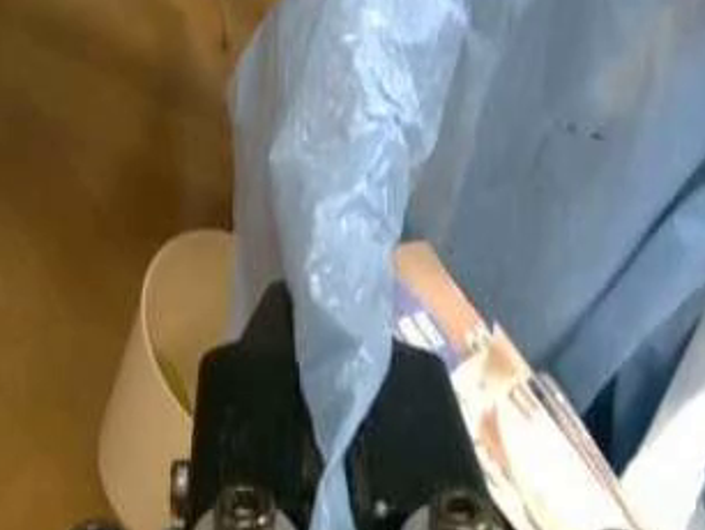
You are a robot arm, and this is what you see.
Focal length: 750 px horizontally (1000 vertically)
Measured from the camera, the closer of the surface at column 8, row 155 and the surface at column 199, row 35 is the surface at column 8, row 155.
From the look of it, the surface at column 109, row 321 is 1022 millimetres from the camera.
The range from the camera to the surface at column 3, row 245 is 980 millimetres.
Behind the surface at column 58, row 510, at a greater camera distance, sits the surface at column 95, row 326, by 151 millimetres.
